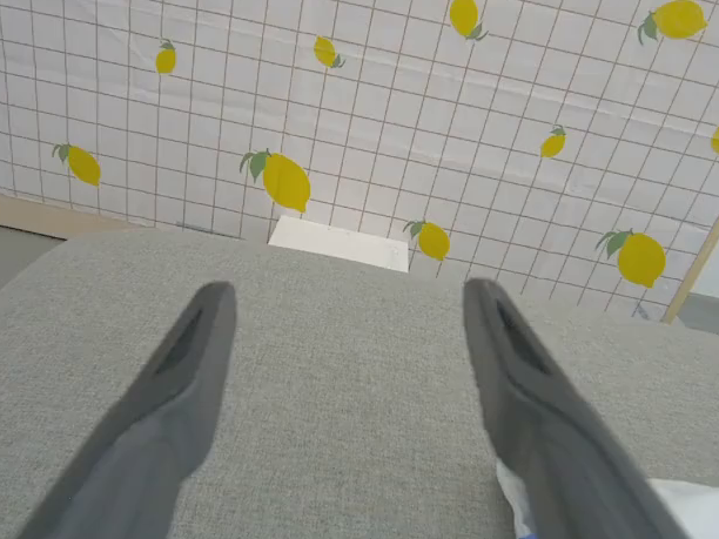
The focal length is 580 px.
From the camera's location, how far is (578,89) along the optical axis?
84.5cm

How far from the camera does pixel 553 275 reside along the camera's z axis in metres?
0.996

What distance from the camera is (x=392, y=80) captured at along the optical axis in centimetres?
85.1

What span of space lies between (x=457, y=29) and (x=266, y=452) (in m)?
0.712

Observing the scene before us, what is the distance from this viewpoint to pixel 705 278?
3.883 feet

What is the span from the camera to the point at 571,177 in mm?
910

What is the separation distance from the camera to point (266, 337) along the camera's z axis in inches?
13.68

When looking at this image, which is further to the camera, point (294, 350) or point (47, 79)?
point (47, 79)

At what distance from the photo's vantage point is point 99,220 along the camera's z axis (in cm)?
99.0

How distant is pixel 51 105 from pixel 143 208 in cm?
21.9

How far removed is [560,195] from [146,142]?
0.670 metres

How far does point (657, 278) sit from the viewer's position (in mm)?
984

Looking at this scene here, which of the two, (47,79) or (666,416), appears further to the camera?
(47,79)

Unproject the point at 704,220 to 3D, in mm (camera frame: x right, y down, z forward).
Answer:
(539, -78, 928)

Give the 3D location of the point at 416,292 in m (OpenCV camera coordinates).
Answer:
(0.041, 0.016, 0.428)

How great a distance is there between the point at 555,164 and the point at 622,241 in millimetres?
178

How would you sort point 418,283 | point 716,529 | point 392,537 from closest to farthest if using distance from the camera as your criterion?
1. point 392,537
2. point 716,529
3. point 418,283
